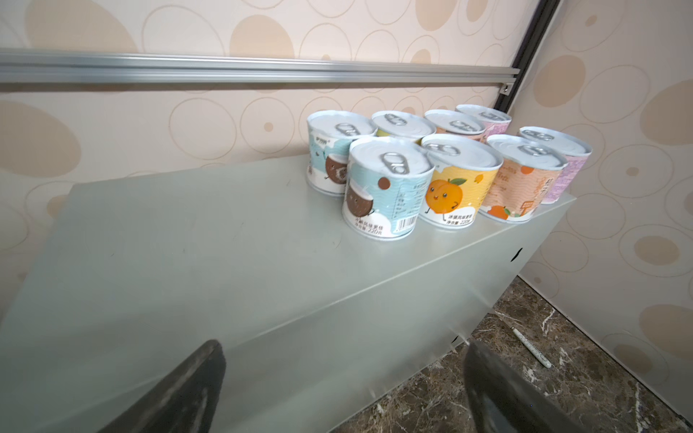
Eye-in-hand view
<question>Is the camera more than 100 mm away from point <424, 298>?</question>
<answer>Yes</answer>
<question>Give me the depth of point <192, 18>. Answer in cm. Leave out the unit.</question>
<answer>34.2</answer>
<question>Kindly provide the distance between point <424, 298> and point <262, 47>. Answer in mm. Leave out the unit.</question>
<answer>425</answer>
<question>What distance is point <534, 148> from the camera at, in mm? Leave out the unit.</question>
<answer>255</answer>
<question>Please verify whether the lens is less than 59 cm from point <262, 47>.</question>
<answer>Yes</answer>
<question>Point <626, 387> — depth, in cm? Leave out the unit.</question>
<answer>48.8</answer>
